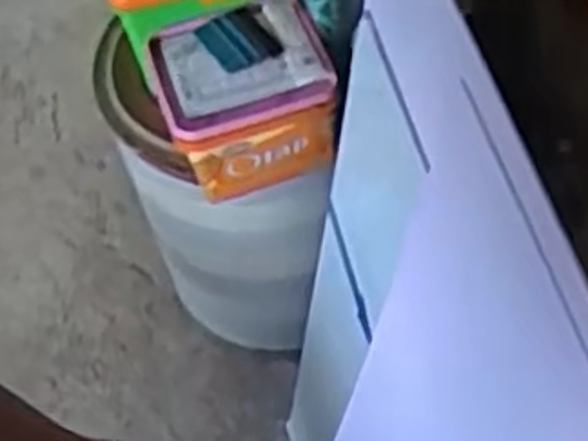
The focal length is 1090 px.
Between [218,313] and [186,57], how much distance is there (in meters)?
0.519

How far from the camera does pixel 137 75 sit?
1.354 meters

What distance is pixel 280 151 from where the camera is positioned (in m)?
1.192

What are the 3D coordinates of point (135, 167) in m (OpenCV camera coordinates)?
(-0.201, -0.067, 1.385)

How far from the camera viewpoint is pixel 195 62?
1198 millimetres

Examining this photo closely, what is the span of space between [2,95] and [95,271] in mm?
464

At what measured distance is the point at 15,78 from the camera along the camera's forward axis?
6.798ft

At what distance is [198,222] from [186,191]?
5.7cm

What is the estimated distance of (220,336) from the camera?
1644 mm

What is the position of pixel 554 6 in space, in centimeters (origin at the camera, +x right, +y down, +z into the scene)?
(21.7, -17.8, 89.8)

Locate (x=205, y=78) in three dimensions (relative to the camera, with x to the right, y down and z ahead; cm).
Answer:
(-9.5, -15.4, 118.3)

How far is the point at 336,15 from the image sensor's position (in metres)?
1.160

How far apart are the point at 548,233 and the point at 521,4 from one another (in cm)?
32.6

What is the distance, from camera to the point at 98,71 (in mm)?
1369

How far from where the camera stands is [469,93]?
78.5 cm

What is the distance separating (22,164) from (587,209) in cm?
129.6

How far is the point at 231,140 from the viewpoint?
1142mm

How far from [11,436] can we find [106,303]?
137.8 cm

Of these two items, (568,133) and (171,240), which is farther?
(171,240)
